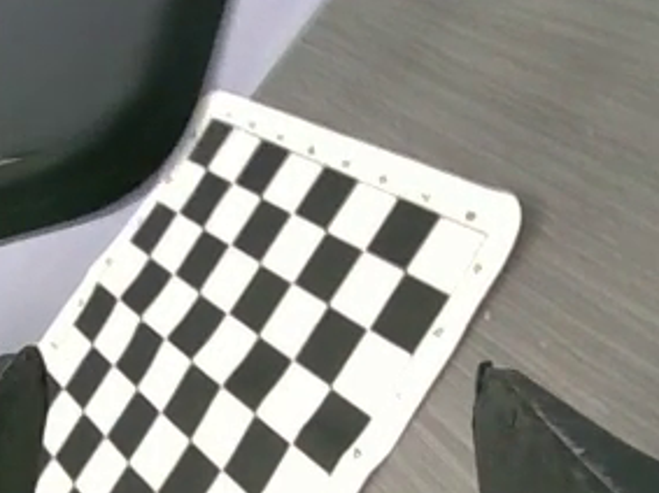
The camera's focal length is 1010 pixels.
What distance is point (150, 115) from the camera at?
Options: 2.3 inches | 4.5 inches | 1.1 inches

4.5 inches

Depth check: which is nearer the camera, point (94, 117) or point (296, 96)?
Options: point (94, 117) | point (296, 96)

point (94, 117)

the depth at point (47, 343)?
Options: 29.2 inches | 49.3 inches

29.2 inches

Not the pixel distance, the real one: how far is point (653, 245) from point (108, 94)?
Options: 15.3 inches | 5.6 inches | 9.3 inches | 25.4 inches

15.3 inches

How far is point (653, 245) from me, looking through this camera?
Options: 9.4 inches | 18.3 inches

18.3 inches

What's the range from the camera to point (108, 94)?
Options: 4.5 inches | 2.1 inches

4.5 inches

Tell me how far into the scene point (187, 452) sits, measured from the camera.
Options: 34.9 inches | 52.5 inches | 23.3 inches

23.3 inches

